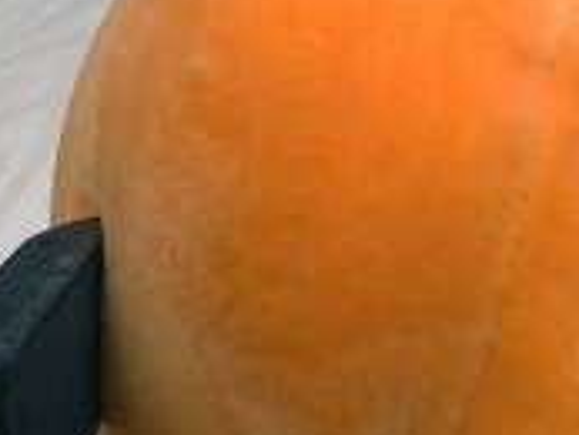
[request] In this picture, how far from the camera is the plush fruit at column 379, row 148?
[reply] approx. 7.0 cm
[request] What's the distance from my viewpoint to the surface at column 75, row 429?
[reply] approx. 8.1 cm
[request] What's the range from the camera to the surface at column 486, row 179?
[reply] approx. 6.9 cm
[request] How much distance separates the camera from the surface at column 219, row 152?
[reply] approx. 7.5 cm
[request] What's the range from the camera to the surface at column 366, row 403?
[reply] approx. 6.9 cm
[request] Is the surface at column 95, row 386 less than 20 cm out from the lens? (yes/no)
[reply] yes
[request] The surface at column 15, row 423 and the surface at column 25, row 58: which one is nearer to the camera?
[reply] the surface at column 15, row 423
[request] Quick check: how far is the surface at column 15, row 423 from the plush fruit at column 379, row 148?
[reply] approx. 4.3 cm
